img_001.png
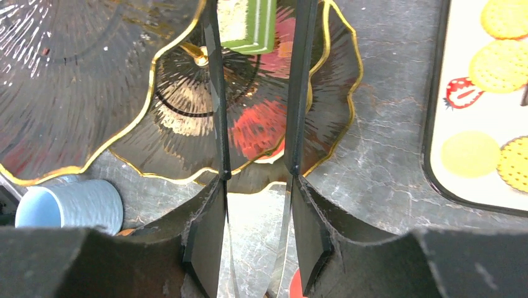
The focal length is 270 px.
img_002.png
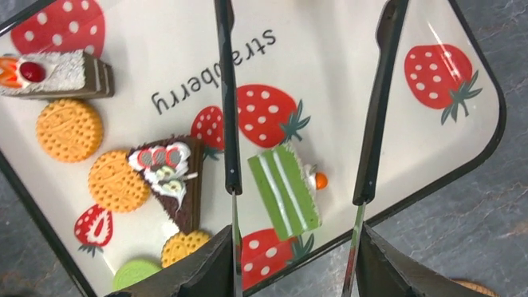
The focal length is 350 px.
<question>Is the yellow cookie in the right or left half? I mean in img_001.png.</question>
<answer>Right.</answer>
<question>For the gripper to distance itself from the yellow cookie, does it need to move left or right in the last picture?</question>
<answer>Right.</answer>
